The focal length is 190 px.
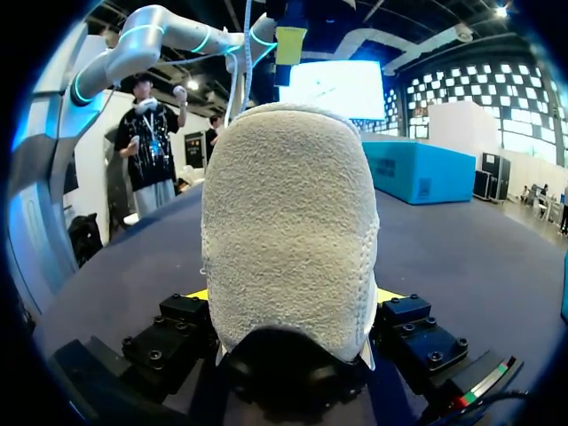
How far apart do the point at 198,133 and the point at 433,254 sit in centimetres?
505.9

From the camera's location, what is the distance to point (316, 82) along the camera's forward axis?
1.44m

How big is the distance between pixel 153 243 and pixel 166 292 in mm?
141

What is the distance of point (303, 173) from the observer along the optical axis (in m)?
0.05

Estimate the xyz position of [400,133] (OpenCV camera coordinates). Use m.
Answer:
(3.181, -2.579, 4.632)

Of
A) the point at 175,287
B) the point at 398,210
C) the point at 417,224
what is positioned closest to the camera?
the point at 175,287

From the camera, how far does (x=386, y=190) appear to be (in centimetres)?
45.9

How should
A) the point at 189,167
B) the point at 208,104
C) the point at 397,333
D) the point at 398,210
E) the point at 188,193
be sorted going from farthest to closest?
the point at 208,104 → the point at 189,167 → the point at 188,193 → the point at 398,210 → the point at 397,333

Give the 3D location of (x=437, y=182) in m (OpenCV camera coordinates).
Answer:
(0.339, -0.086, 0.351)

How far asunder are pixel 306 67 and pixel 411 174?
5.697ft

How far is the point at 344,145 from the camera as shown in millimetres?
53

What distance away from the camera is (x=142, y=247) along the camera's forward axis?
0.22 m

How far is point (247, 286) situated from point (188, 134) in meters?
5.24

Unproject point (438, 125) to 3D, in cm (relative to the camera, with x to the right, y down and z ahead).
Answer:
(390.8, -253.9, 353.3)

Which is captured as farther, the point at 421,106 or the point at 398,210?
the point at 421,106

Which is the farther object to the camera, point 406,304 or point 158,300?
point 158,300

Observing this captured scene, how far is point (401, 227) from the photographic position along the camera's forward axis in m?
0.26

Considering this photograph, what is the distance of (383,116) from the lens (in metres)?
1.34

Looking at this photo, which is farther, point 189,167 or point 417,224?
point 189,167

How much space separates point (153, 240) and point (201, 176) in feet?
14.33

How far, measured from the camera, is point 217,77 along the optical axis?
3.84 meters

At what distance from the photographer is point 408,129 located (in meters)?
4.43

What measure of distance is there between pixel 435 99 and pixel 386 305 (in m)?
6.11
